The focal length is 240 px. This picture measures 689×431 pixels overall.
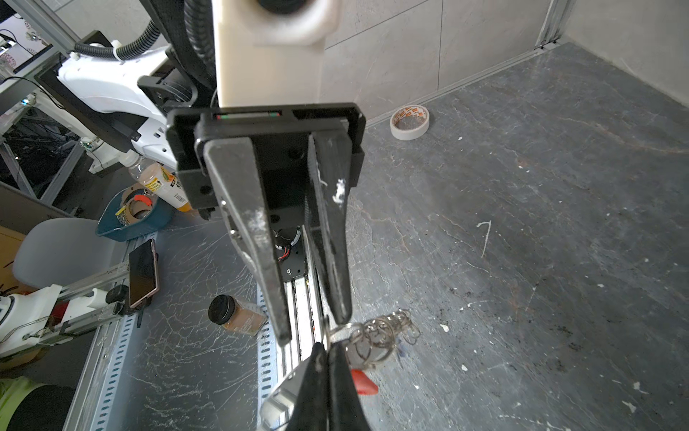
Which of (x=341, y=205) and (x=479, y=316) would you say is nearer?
(x=341, y=205)

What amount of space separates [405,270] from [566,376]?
0.230 meters

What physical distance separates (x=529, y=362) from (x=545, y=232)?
0.625 ft

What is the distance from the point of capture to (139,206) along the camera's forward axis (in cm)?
75.3

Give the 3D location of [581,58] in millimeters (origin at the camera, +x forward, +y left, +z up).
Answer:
(538, -563, 328)

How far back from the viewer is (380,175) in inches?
21.98

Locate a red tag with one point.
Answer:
[362,385]

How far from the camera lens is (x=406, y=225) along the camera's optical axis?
47.7 centimetres

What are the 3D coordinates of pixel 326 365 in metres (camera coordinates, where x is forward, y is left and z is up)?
(0.079, 0.001, -0.046)

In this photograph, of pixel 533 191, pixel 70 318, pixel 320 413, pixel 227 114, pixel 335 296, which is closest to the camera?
pixel 320 413

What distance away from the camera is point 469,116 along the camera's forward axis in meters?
0.559

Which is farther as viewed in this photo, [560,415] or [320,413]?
[560,415]

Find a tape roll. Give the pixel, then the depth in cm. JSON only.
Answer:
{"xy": [410, 121], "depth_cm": 60.5}

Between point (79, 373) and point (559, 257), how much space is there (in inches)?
41.32

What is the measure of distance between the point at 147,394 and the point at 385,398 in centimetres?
46.5

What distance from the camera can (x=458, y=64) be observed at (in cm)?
65.8

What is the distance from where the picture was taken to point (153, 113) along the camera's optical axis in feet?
0.933

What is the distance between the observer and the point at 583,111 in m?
0.473

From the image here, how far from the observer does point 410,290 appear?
1.362 ft
